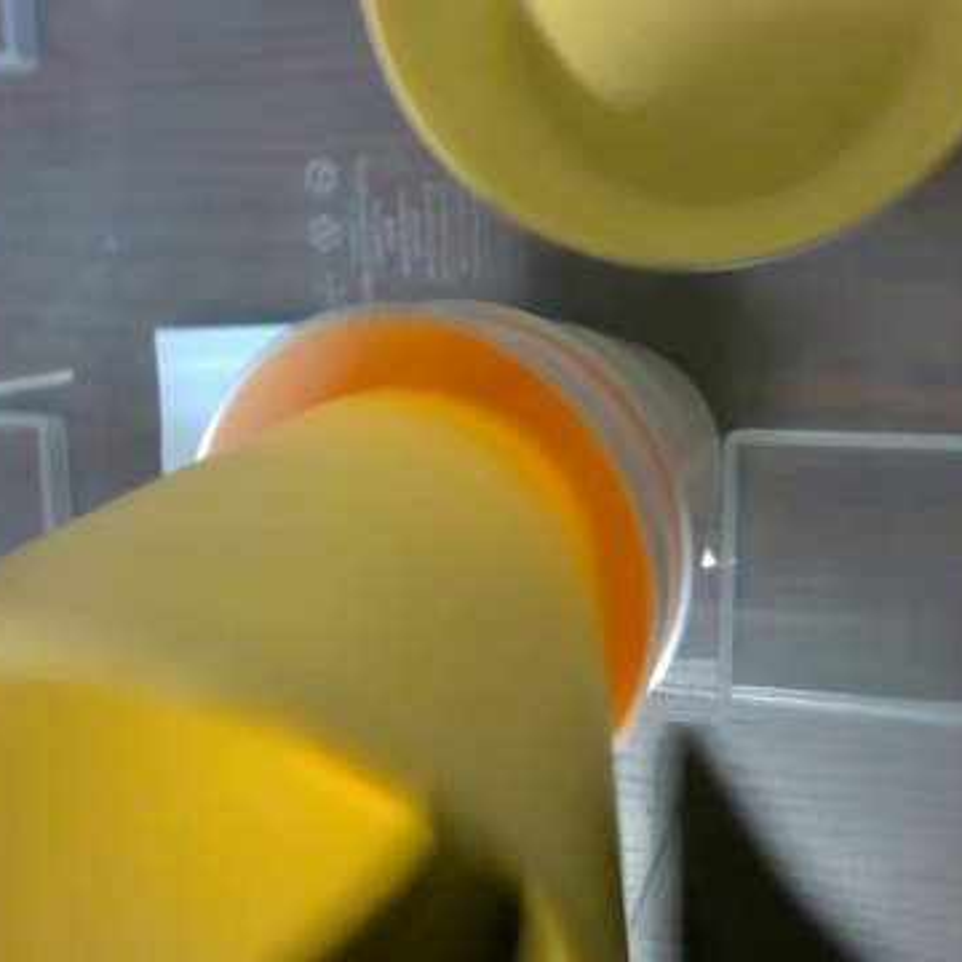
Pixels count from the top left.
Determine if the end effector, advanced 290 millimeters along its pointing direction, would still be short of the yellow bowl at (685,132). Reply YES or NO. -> NO.
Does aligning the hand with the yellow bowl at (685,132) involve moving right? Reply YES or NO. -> YES.
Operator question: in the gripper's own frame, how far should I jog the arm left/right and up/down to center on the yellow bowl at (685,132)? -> 19 millimeters right; 61 millimeters up.
